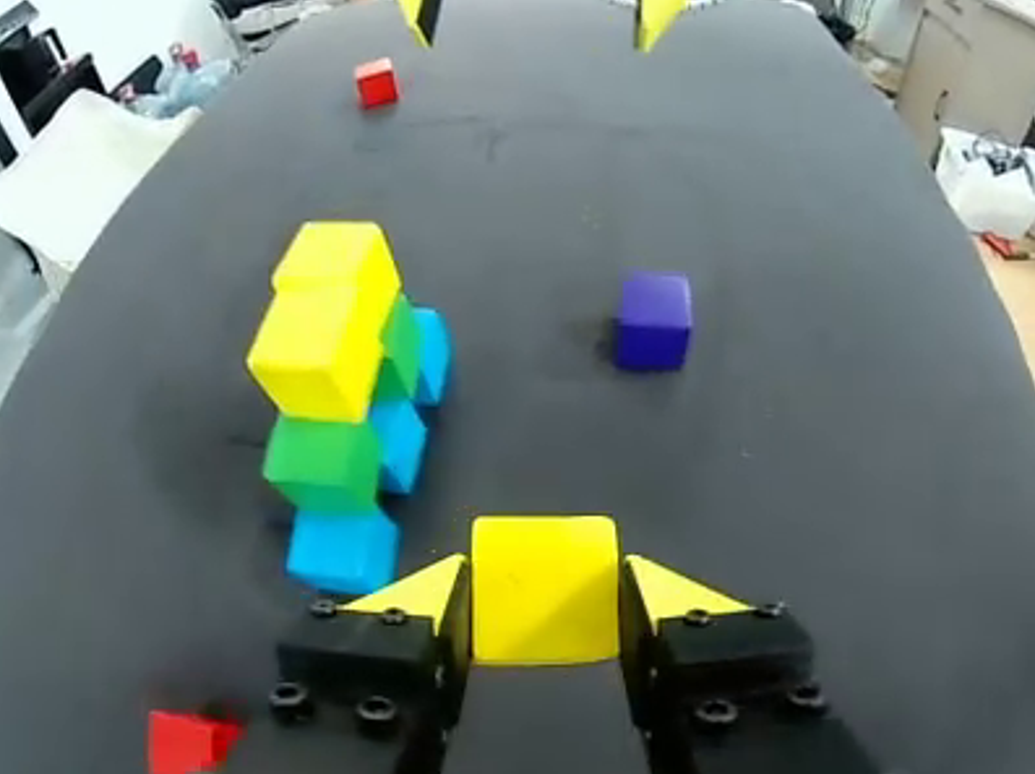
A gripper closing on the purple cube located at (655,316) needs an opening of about 3.1 centimetres.
